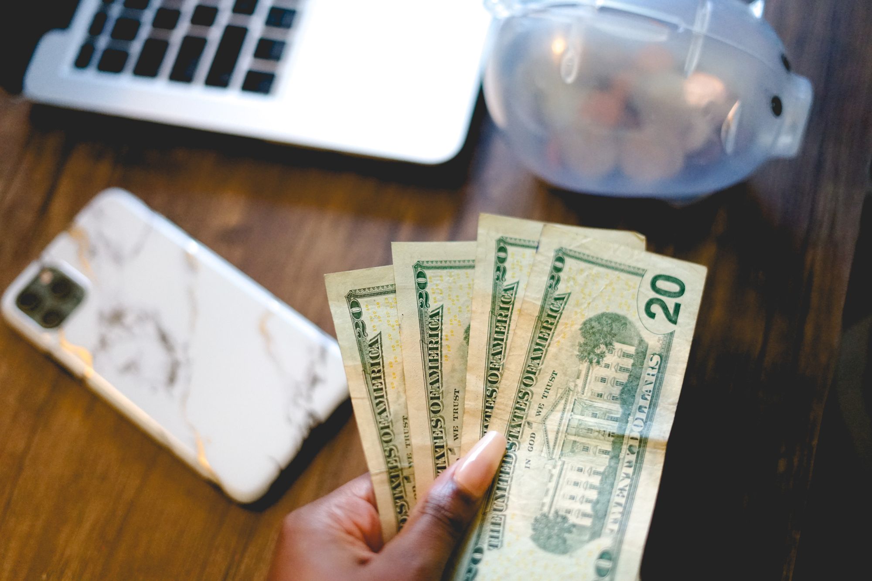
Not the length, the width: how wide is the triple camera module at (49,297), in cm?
3.0 cm
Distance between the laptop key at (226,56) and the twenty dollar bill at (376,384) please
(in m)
0.181 m
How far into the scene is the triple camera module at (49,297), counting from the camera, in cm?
35.4 cm
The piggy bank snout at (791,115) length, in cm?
3.3 cm
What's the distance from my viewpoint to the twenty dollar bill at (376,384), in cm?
29.6 cm
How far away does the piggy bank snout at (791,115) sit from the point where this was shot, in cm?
29.5 cm
